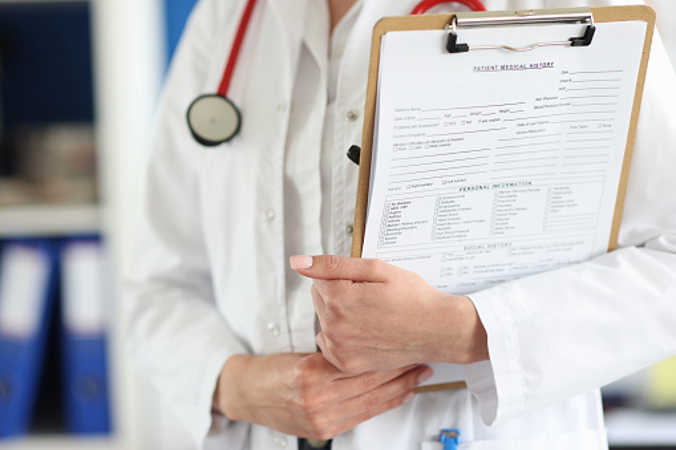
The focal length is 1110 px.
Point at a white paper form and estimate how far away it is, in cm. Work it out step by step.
Position in the image: (498, 151)
Edges: (363, 255), (644, 27)
Span in pixels = √((644 - 363)² + (255 - 27)²) = 362 px
Real span ≈ 29.3 cm
Depth = focal length · real span / span in pixels = 1110 · 29.3 / 362 = 89.8 cm
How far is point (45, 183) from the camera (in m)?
1.625
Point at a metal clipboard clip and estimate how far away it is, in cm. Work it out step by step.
Position in the image: (519, 21)
Edges: (446, 28), (592, 23)
Span in pixels = √((592 - 446)² + (28 - 23)²) = 146 px
Real span ≈ 11.3 cm
Depth = focal length · real span / span in pixels = 1110 · 11.3 / 146 = 85.9 cm
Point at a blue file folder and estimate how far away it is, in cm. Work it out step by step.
Position in the image: (84, 337)
Edges: (81, 238), (88, 433)
Span in pixels = √((88 - 81)² + (433 - 238)²) = 195 px
Real span ≈ 27.9 cm
Depth = focal length · real span / span in pixels = 1110 · 27.9 / 195 = 158.8 cm
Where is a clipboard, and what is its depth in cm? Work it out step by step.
Position in the image: (466, 45)
Edges: (360, 154), (652, 11)
Span in pixels = √((652 - 360)² + (154 - 11)²) = 325 px
Real span ≈ 25.3 cm
Depth = focal length · real span / span in pixels = 1110 · 25.3 / 325 = 86.4 cm
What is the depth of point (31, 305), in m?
1.565
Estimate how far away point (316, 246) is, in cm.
104.8
